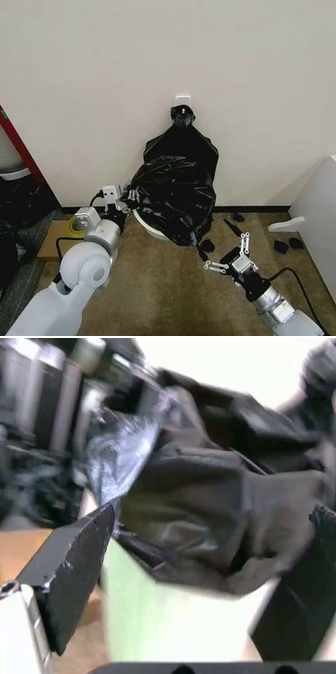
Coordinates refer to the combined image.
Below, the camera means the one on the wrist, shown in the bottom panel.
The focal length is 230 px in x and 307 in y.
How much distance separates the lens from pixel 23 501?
0.967m

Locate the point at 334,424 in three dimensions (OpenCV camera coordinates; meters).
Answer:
(0.271, -0.100, 0.357)

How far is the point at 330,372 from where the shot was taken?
0.356 meters

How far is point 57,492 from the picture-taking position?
1053 millimetres

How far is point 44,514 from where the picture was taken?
1033 mm

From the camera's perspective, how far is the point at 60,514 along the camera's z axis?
3.464ft

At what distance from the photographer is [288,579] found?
38.1 centimetres

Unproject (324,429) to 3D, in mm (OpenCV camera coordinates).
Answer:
(258, -95, 361)

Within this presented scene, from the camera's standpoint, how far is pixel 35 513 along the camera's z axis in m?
1.014

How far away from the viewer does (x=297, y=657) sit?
0.363 meters

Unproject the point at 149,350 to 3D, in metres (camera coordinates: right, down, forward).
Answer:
(-0.052, -0.342, 0.686)

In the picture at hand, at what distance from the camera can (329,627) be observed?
0.325 m
